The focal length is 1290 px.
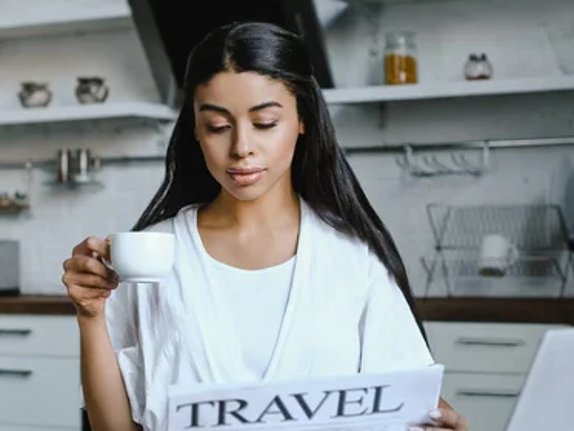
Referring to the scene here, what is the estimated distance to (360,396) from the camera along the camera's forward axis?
140 centimetres

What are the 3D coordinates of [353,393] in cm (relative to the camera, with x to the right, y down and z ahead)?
(7, 19, 138)

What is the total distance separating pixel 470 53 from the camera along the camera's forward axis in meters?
4.15

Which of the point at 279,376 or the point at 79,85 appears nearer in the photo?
the point at 279,376

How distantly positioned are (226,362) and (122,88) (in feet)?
9.86

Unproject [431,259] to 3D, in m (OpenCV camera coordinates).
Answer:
(0.47, 0.14, 4.22)

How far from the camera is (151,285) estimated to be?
75.2 inches

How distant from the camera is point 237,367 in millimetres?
1829

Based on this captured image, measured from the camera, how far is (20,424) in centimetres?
421

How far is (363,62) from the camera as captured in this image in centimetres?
428

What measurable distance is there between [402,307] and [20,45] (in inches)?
132

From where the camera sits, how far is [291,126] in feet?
6.16

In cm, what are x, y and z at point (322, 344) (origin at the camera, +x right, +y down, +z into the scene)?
(5, 18, 185)

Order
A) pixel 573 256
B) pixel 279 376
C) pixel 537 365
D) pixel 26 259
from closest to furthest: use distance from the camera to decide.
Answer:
pixel 537 365 < pixel 279 376 < pixel 573 256 < pixel 26 259

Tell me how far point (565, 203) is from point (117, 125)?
166cm

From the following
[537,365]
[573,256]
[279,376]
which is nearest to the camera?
[537,365]

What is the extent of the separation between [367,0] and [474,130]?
1.79 feet

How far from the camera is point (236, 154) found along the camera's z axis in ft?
5.90

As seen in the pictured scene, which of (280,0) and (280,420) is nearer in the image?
(280,420)

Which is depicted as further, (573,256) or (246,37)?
(573,256)

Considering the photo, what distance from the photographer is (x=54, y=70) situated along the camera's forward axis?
487 cm

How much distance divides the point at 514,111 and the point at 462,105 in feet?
0.56

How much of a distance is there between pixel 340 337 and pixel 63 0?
3.23 m
